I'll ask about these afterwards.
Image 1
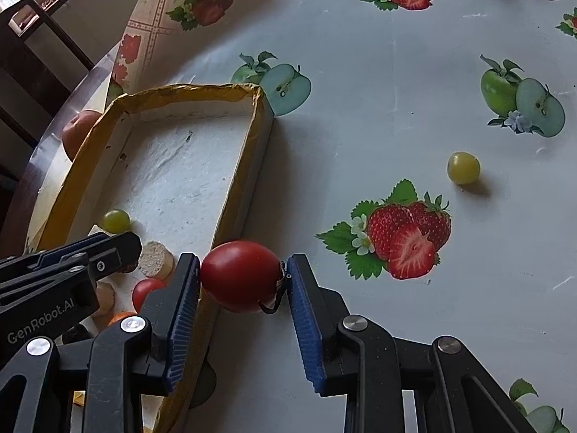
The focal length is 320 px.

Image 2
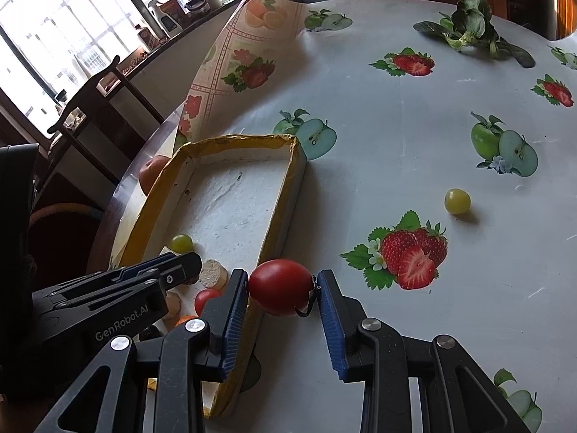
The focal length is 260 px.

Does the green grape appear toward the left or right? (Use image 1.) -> right
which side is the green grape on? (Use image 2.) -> right
